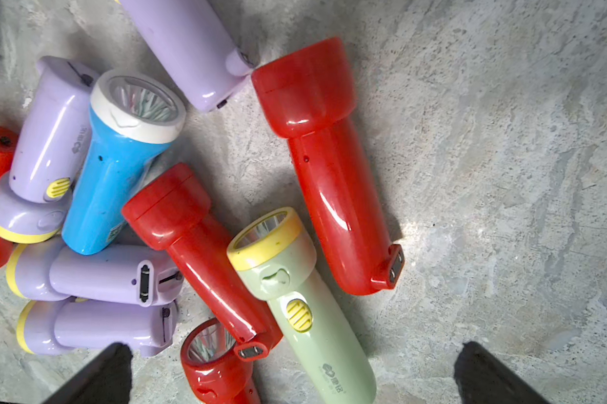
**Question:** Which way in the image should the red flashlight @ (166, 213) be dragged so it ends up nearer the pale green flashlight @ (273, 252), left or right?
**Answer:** Right.

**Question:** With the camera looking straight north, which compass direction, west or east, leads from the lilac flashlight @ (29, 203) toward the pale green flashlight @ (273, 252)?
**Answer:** East.

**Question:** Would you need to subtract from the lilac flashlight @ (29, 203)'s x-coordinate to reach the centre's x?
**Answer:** No.

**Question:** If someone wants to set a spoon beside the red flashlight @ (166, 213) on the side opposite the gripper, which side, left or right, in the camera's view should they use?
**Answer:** Left.

